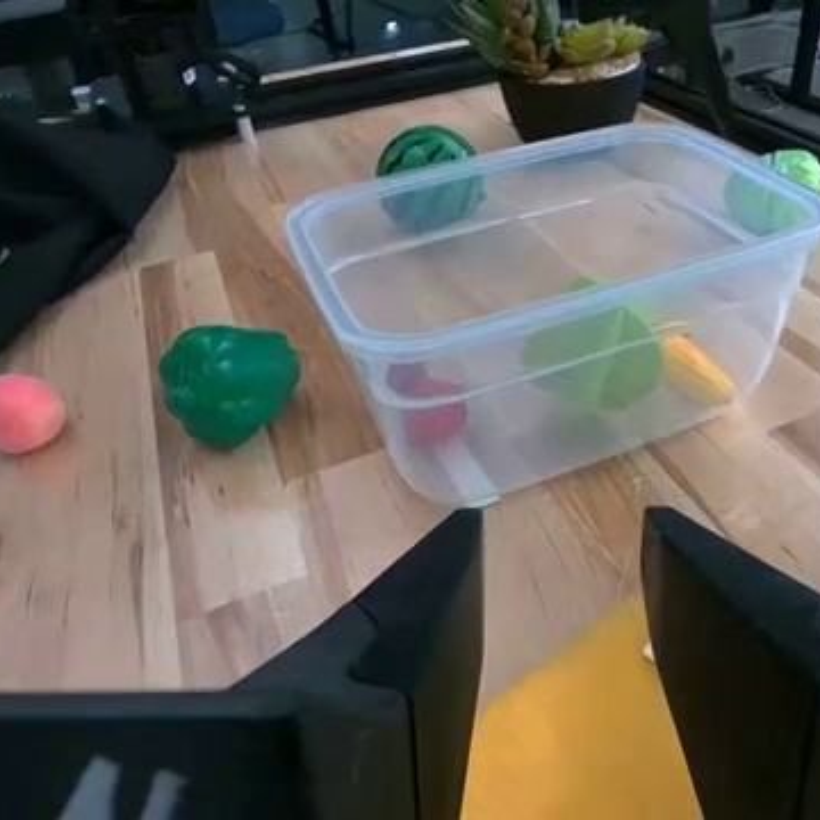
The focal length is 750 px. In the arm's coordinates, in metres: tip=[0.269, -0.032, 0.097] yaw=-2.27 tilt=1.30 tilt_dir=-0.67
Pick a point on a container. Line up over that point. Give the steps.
Container: at (602, 253)
Going straight down, the gripper lands: below the image
Offset right in the image ≈ 0.033 m
Offset up in the image ≈ 0.256 m
Image right, in the arm's axes = (cos(yaw), sin(yaw)) = (cos(-2.27), sin(-2.27)) = (-0.644, -0.765)
Image up, in the arm's axes = (-sin(yaw), cos(yaw)) = (0.765, -0.644)
Move = offset right · image right + offset up · image up = 0.033 · (-0.644, -0.765) + 0.256 · (0.765, -0.644) = (0.175, -0.190) m
New position = tip + move = (0.269, -0.032) + (0.175, -0.190) = (0.444, -0.222) m
Length of the move = √(0.175² + (-0.190)²) = 0.258 m
Lined up to begin with (within 0.02 m)? 0.258 ≥ 0.02, so no
